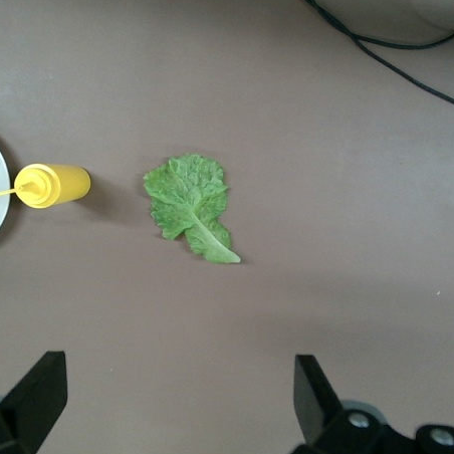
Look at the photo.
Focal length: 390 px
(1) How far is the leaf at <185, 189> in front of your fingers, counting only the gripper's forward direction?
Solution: 38.6 cm
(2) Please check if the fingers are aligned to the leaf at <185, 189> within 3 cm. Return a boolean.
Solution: false
